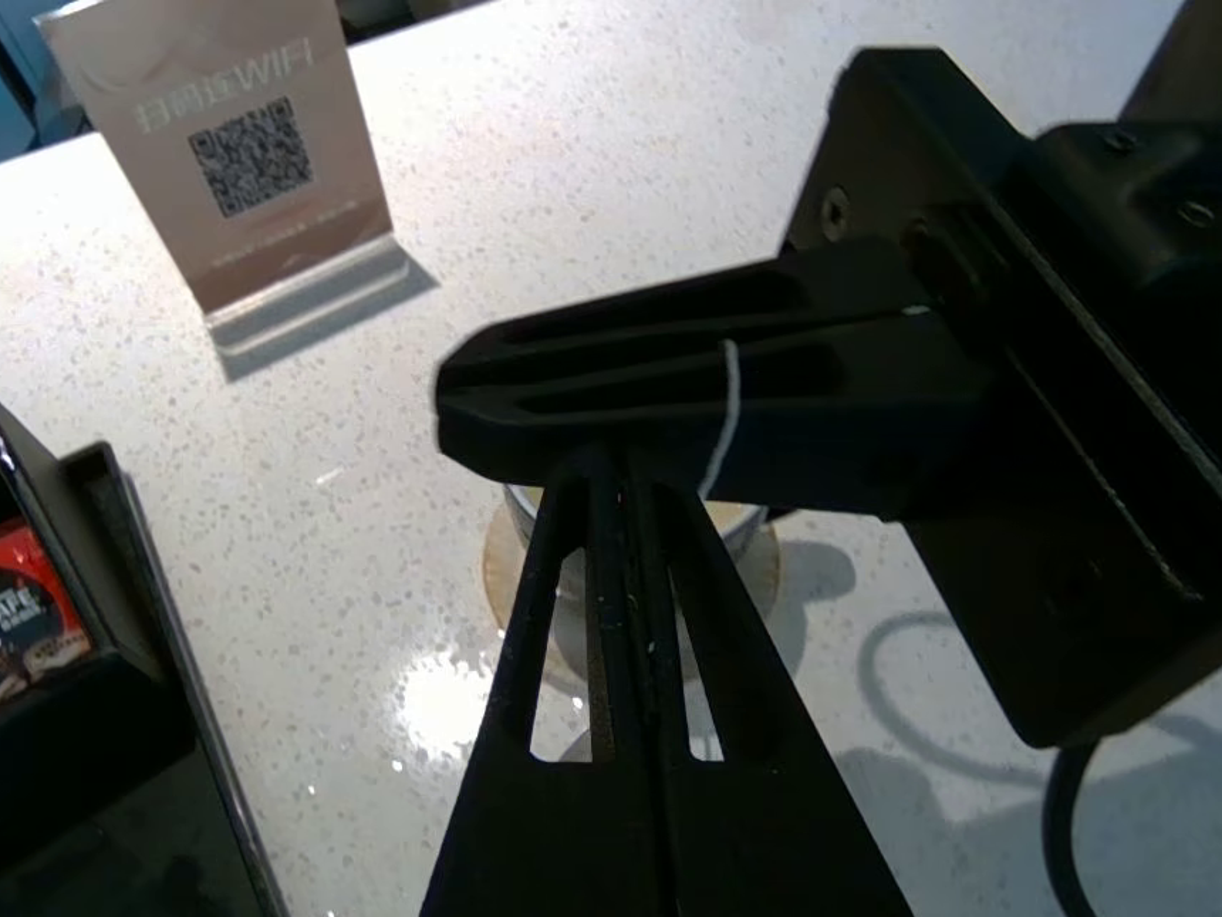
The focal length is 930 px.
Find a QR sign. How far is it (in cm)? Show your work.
Pixel: (247, 151)
Edges: (204, 178), (301, 139)
Size in the image = sqrt((301 - 204)**2 + (178 - 139)**2) = 105 px
True size ~ 4.4 cm
Distance = focal length * true size / size in the image = 930 * 4.4 / 105 = 39.0 cm
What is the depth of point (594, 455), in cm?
12.9
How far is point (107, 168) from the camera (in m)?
0.504
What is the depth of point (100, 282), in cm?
46.6
